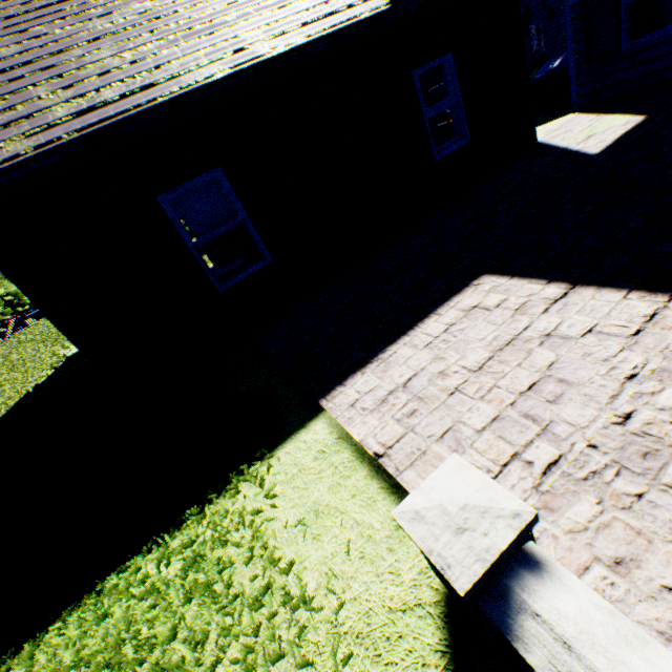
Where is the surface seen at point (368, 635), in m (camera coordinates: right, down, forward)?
(0.17, 1.63, 1.83)

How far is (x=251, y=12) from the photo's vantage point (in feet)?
17.7

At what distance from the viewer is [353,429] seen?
287cm

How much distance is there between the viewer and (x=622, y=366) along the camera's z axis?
7.46ft

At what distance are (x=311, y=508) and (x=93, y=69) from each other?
251 inches

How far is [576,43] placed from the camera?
25.7ft

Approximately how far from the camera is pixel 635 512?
162 centimetres

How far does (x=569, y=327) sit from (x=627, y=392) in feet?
2.57

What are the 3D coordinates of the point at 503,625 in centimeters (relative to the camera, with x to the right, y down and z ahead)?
(64, 111, 129)

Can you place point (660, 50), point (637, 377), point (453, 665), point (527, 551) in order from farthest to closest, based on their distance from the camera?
point (660, 50)
point (637, 377)
point (453, 665)
point (527, 551)

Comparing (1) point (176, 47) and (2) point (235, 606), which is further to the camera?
(1) point (176, 47)

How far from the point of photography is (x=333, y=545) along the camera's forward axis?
7.48 ft

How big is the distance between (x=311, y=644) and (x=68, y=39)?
26.6 feet

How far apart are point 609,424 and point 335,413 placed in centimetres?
200

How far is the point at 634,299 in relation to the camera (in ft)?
8.88

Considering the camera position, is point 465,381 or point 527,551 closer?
point 527,551

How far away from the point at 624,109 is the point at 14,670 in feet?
39.5

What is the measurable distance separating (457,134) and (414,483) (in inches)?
404

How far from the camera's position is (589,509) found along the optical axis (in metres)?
1.71

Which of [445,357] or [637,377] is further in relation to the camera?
[445,357]

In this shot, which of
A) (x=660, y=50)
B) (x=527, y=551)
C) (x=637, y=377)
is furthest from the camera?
(x=660, y=50)

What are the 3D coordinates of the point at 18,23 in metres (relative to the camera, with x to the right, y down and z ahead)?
(-5.13, -5.05, 5.43)

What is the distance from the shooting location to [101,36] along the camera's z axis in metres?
5.16
